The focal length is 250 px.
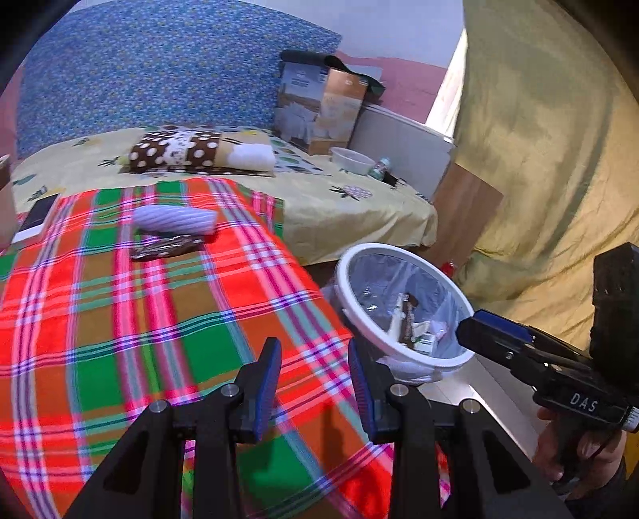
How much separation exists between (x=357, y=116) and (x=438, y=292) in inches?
50.38

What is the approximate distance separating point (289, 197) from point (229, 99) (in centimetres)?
97.0

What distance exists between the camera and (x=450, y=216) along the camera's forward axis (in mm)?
983

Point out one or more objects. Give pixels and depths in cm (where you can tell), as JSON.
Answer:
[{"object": "cardboard box", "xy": [319, 111], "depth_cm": 99.1}, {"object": "dark wrapper", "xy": [165, 248], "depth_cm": 24.0}, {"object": "white trash bin", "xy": [348, 293], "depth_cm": 29.2}, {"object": "plaid blanket", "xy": [159, 311], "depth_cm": 18.9}, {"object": "polka-dot pillow", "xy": [179, 153], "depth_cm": 56.3}, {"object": "phone", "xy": [36, 215]}]

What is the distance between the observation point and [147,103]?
0.78 metres

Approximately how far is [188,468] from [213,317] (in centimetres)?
13.1

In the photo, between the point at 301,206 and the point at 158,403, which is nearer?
the point at 158,403

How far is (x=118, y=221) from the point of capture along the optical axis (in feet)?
0.81

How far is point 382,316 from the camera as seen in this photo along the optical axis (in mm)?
310

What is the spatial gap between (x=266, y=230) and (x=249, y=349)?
18.8 cm

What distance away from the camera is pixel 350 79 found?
2.997ft

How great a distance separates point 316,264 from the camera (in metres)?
0.78

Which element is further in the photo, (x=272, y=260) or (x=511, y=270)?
(x=511, y=270)

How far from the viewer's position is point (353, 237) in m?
0.79

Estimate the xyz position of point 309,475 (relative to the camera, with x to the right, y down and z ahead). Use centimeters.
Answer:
(-0.5, 13.4, 12.9)

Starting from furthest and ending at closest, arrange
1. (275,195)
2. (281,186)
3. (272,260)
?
(281,186) → (275,195) → (272,260)

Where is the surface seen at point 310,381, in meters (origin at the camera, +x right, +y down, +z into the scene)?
(-0.005, 0.083, 0.190)

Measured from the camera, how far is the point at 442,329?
0.38 m
